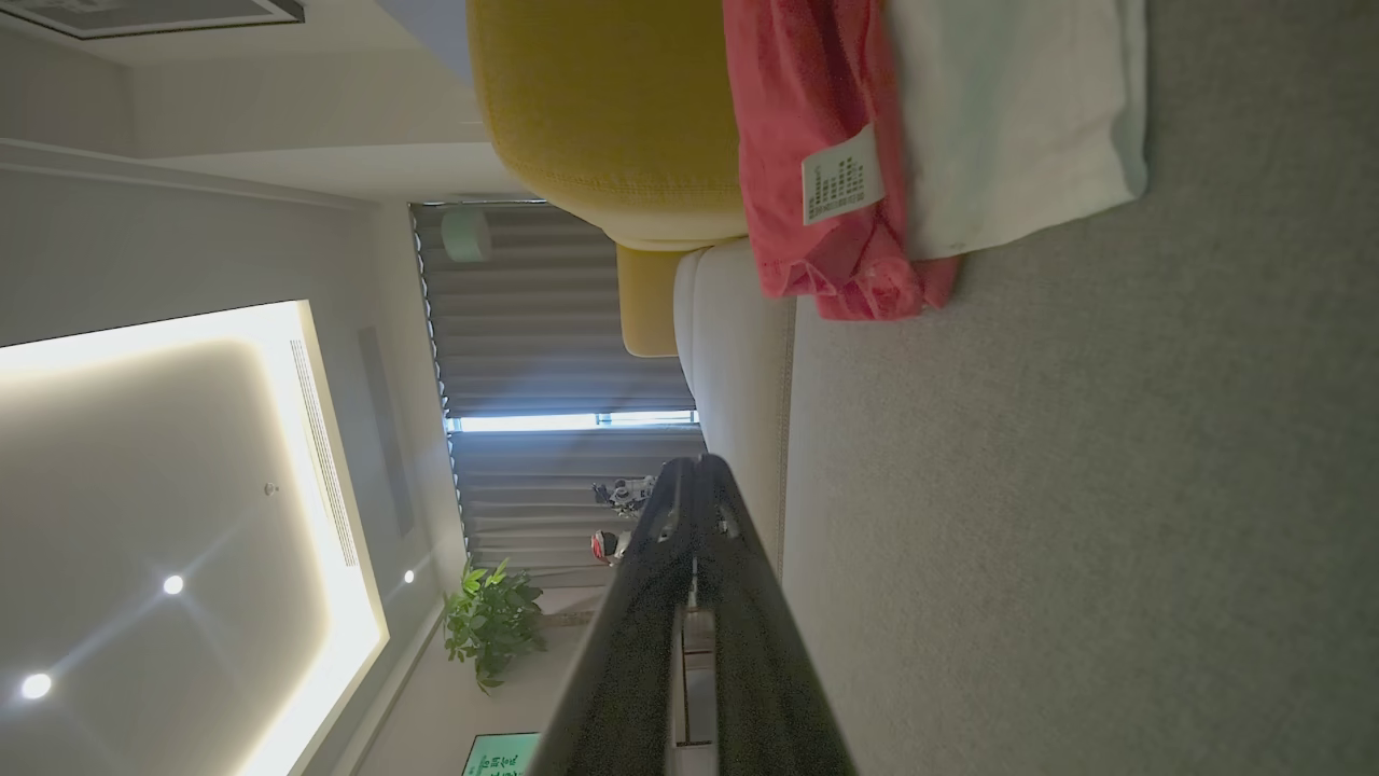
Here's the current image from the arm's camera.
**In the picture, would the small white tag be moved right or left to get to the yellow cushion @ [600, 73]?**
Left.

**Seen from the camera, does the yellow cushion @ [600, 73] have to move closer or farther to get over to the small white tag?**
Closer.

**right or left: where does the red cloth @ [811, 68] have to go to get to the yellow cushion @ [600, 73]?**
Left.

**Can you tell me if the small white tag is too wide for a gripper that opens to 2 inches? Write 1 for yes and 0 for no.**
0

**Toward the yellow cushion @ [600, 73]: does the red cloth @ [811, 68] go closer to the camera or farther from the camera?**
Farther.

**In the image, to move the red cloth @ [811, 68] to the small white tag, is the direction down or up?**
Down.

